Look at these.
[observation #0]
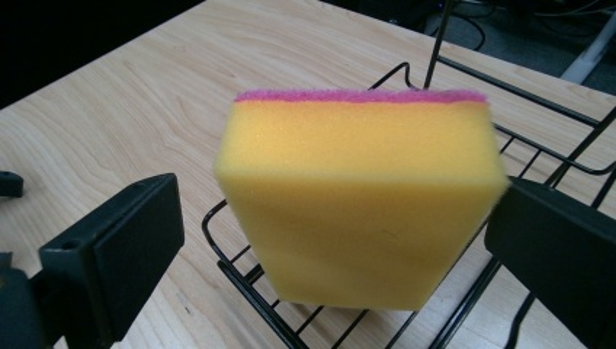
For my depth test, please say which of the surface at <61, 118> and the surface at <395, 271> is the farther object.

the surface at <61, 118>

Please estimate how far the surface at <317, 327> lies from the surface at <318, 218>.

12.6 centimetres

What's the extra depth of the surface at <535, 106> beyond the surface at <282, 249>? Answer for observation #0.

16.8 centimetres

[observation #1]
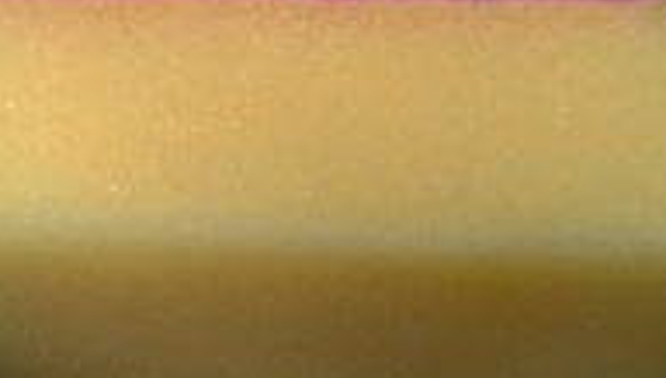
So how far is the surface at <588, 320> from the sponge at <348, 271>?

1.7 centimetres

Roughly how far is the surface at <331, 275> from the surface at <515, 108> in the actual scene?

1.6 centimetres

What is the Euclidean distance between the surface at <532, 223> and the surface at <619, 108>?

1.0 centimetres

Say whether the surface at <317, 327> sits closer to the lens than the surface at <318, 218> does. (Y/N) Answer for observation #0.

N

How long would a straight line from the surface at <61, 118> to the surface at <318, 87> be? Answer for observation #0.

27.0 centimetres

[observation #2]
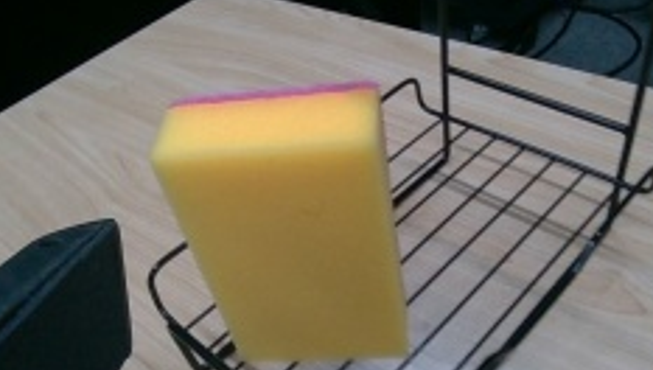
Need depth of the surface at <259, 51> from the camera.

52.9 centimetres

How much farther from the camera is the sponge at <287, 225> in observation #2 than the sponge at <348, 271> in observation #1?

14.7 centimetres

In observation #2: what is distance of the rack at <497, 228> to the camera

32.9 centimetres

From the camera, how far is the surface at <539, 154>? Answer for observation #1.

4.7 centimetres

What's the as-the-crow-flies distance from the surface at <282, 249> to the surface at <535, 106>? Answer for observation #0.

28.0 centimetres

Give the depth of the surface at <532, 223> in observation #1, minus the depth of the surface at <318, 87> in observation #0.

-27.1 centimetres

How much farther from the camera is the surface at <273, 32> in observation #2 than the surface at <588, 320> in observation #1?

50.4 centimetres

